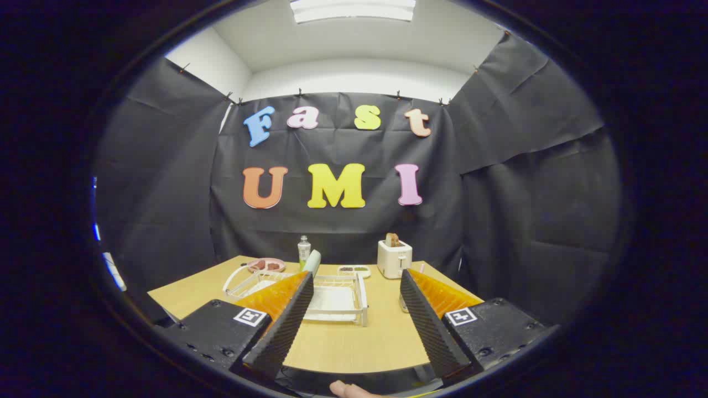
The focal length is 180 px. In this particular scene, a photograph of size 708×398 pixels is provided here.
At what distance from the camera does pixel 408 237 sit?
1.112 metres

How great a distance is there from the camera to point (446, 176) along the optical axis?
3.804ft

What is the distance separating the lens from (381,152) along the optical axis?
114.1 cm

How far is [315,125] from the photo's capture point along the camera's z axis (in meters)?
1.086

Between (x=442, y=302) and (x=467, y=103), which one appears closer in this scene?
(x=442, y=302)

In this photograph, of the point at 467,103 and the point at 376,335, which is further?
the point at 467,103

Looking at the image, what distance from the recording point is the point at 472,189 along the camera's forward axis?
1.003m

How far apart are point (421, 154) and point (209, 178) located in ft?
4.933

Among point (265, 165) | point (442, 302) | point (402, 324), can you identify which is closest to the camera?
point (442, 302)

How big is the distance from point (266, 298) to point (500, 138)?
3.794 feet

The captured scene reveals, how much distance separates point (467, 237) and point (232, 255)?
1.571 m

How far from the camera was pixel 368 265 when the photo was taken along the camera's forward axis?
974mm

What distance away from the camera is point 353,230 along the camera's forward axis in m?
1.069

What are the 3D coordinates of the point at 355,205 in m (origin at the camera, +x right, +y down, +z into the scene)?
(-0.019, 0.007, 1.090)

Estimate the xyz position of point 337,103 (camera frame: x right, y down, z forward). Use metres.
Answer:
(-0.165, -0.869, 1.129)

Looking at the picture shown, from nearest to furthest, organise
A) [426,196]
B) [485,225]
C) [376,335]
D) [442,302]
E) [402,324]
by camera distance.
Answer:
[442,302]
[376,335]
[402,324]
[485,225]
[426,196]

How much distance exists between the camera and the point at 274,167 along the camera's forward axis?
102.5cm

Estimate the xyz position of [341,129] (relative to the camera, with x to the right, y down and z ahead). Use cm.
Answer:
(-12.0, -58.6, 111.6)

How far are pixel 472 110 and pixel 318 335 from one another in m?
1.539

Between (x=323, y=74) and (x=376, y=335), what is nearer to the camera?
(x=376, y=335)

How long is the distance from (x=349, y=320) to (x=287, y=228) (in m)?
0.781

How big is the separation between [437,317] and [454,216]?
4.030 ft

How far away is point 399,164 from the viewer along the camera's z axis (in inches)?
45.23
